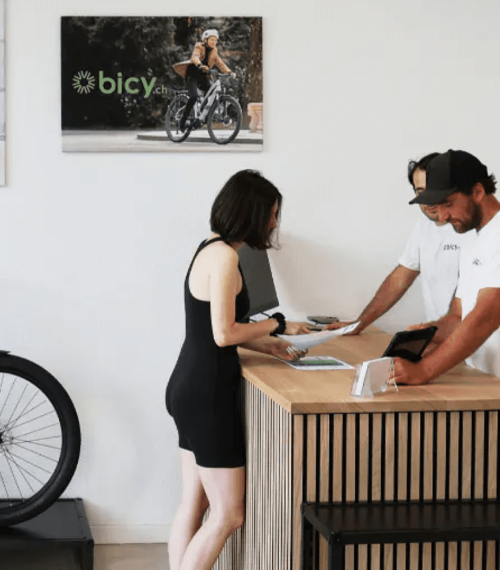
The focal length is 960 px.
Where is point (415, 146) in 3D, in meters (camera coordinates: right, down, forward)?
(0.73, -0.61, 4.20)

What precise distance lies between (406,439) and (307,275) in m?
1.75

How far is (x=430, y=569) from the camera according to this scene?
2.53m

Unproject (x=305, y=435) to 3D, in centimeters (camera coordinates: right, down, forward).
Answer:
(14, 39, 251)

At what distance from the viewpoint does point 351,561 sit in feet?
8.17

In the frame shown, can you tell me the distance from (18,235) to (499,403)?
2292 millimetres

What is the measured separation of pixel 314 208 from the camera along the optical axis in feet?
13.8

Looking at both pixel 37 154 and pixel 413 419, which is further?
pixel 37 154

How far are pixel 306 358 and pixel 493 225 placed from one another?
0.79 metres

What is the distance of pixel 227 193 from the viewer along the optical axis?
295cm

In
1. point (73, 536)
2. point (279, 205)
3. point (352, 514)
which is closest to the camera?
point (352, 514)

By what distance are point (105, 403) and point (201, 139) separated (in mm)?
1216

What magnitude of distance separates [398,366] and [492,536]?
549 mm

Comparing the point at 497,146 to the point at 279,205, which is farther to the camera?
the point at 497,146

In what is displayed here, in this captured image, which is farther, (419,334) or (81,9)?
(81,9)

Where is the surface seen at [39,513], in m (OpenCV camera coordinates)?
(-0.84, 0.91, 3.83)

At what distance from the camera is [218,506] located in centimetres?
304

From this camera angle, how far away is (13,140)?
4029 mm

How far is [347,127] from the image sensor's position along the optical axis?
13.7ft

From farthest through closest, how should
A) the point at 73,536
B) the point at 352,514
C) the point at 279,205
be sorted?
the point at 73,536 > the point at 279,205 > the point at 352,514

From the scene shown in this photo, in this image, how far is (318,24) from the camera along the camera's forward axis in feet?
13.5

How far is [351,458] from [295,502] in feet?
0.62

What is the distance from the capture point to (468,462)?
2571 mm
